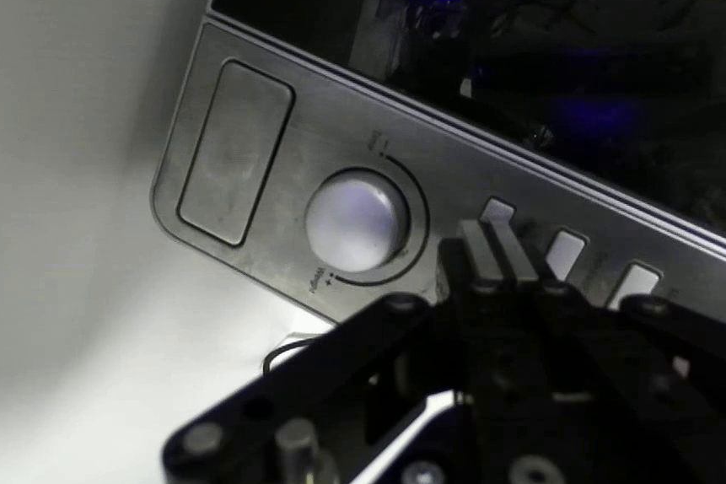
**Question:** Scanning the photo from left to right, which object comes up first: the button near (497, 209) or the round knob?
**Answer:** The round knob

**Question:** A sideways reach starts at the button near (497, 209) and ends at the round knob. Which image direction is that, right or left?
**Answer:** Left

